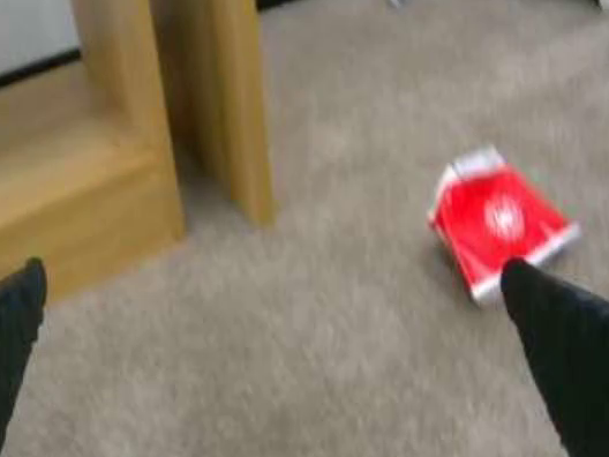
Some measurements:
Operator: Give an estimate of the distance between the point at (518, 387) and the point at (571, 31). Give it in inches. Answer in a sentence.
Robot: The vector from the point at (518, 387) to the point at (571, 31) has a length of 30.5 inches.
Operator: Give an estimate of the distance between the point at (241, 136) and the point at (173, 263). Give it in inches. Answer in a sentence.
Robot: The vector from the point at (241, 136) to the point at (173, 263) has a length of 5.9 inches.
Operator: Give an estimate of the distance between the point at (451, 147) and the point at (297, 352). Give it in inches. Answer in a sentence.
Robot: The vector from the point at (451, 147) to the point at (297, 352) has a length of 16.1 inches.
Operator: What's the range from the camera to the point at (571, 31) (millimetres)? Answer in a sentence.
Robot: The camera sees the point at (571, 31) at a depth of 1140 millimetres.
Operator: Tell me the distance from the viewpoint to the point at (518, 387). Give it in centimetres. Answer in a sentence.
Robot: The point at (518, 387) appears at a camera distance of 53.9 centimetres.
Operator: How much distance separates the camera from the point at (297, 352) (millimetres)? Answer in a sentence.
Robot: The point at (297, 352) sits 588 millimetres from the camera.
